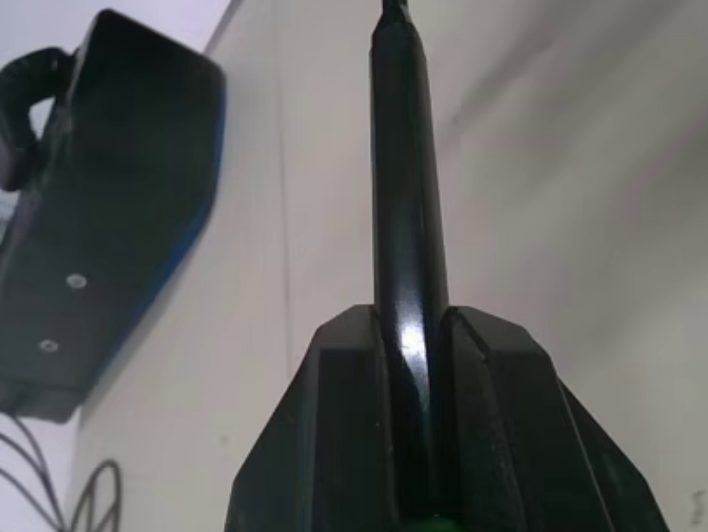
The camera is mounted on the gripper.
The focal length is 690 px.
The segment joining the marker at (406, 188) and point (14, 230) has a length of 45.6 centimeters.
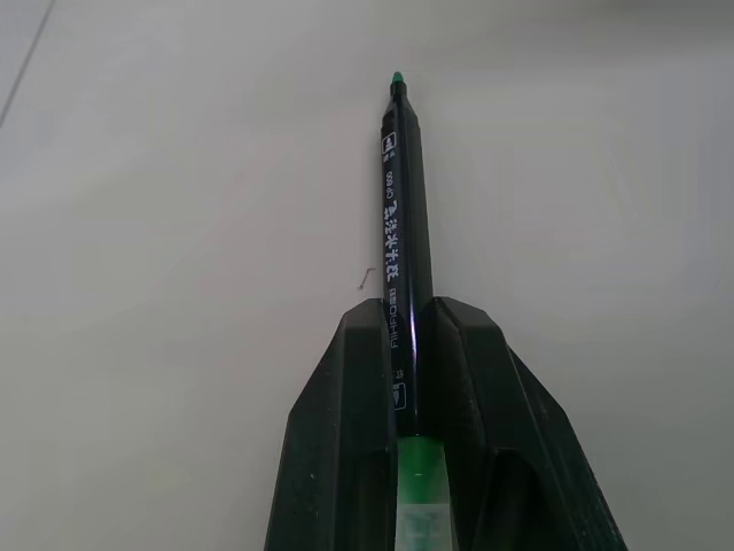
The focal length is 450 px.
The segment joining point (418, 349) and the marker at (398, 217) has a length of 3.3 centimeters.
